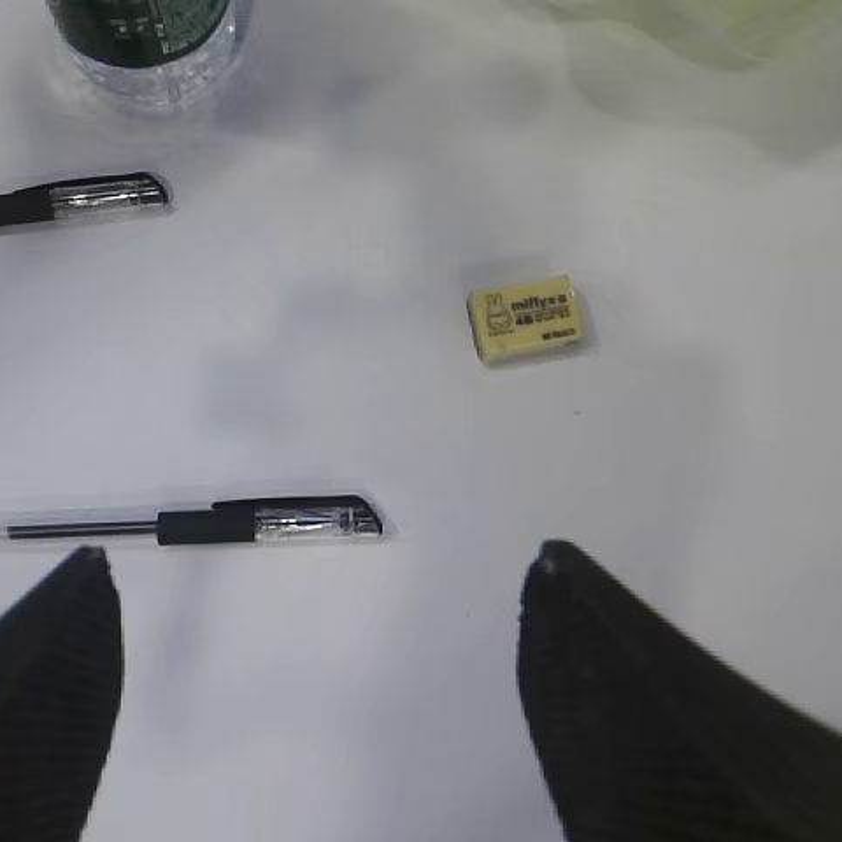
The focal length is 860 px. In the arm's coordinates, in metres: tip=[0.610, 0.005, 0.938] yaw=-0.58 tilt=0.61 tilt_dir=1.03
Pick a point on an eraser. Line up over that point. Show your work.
Eraser: pixel (527, 316)
Where the gripper would land: (321, 555)
Error right in the image ≈ 0.067 m
Error up in the image ≈ 0.074 m
Image right, in the arm's axes = (cos(yaw), sin(yaw)) = (cos(-0.58), sin(-0.58)) = (0.836, -0.548)
Image up, in the arm's axes = (-sin(yaw), cos(yaw)) = (0.548, 0.836)
Move = error right × image right + error up × image up = 0.067 × (0.836, -0.548) + 0.074 × (0.548, 0.836) = (0.097, 0.025) m
Target = tip + move = (0.610, 0.005) + (0.097, 0.025) = (0.707, 0.030) m
Distance to move = √(0.097² + 0.025²) = 0.100 m
Already lined up (within 0.02 m)? 0.100 ≥ 0.02, so no
